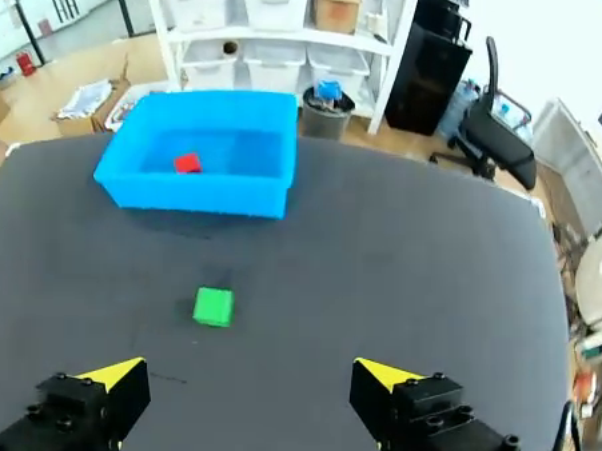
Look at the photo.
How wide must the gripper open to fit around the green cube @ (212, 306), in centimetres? 3.7cm or so.
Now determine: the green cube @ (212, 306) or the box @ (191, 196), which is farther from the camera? The box is the farther one.
